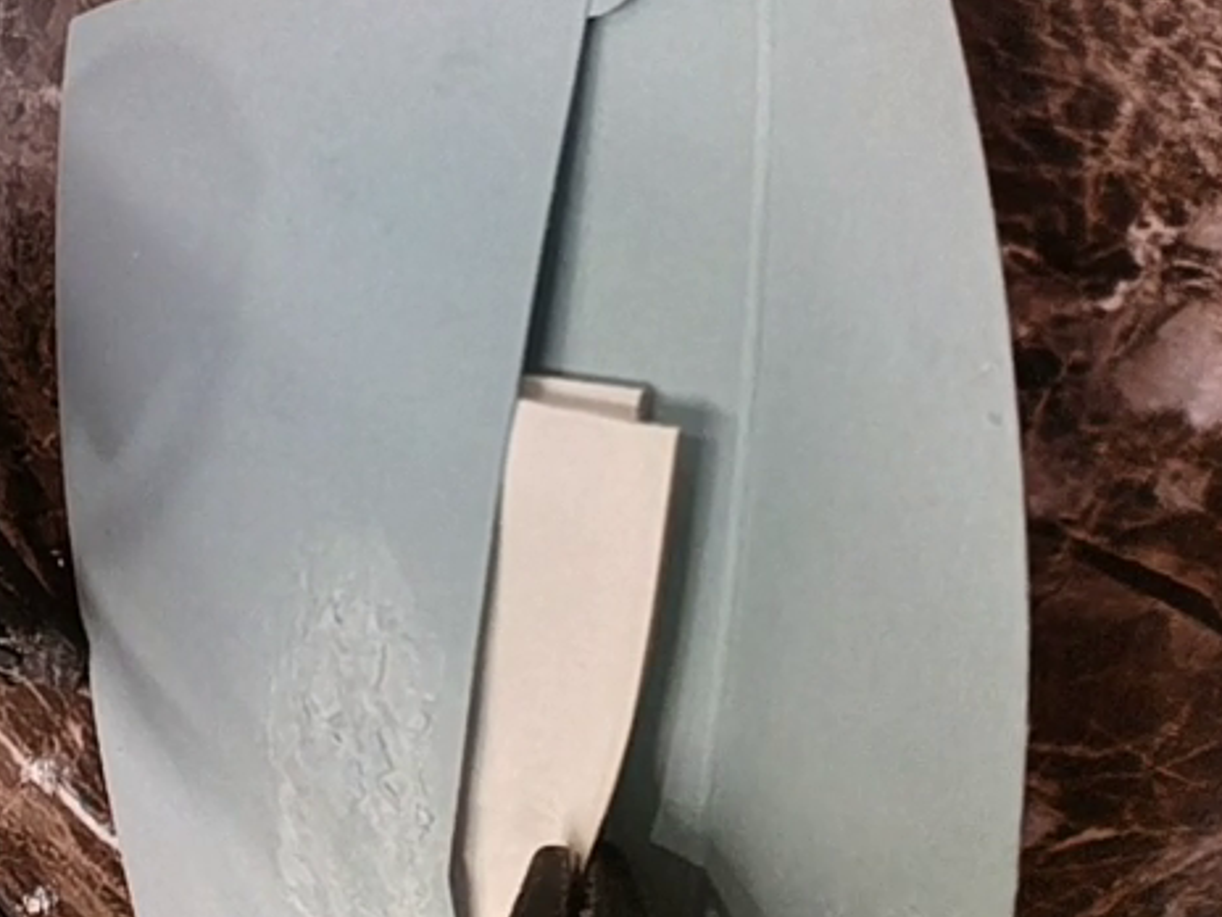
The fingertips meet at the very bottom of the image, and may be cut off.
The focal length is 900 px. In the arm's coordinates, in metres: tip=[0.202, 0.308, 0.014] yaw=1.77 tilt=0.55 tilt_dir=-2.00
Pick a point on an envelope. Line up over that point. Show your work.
Envelope: pixel (630, 130)
Where the gripper would land: (587, 866)
Offset right in the image ≈ 0.006 m
Offset up in the image ≈ 0.080 m
Image right, in the arm's axes = (cos(yaw), sin(yaw)) = (cos(1.77), sin(1.77)) = (-0.198, 0.980)
Image up, in the arm's axes = (-sin(yaw), cos(yaw)) = (-0.980, -0.198)
Move = offset right * image right + offset up * image up = 0.006 * (-0.198, 0.980) + 0.080 * (-0.980, -0.198) = (-0.080, -0.010) m
New position = tip + move = (0.202, 0.308) + (-0.080, -0.010) = (0.122, 0.298) m
Distance to move = sqrt((-0.080)^2 + (-0.010)^2) = 0.081 m
Lined up before the move (within 0.02 m)? 0.081 >= 0.02, so no
